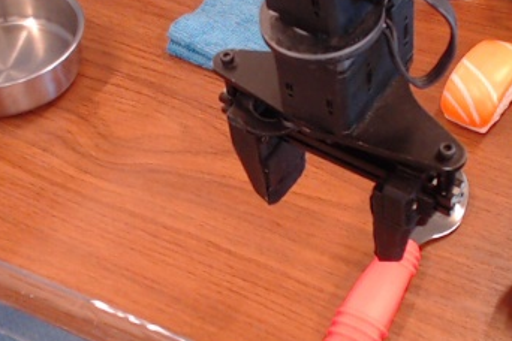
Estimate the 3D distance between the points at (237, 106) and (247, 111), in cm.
0.5
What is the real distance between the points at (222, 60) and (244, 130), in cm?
2.8
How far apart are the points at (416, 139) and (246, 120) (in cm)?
6.8
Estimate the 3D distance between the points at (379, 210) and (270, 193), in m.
0.061
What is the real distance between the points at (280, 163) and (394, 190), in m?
0.067
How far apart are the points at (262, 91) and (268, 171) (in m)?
0.043
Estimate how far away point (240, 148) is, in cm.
35.7
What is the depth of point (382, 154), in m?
0.308
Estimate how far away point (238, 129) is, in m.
0.346
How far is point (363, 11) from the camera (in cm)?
27.9
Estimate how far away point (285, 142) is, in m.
0.364
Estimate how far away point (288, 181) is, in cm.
38.0
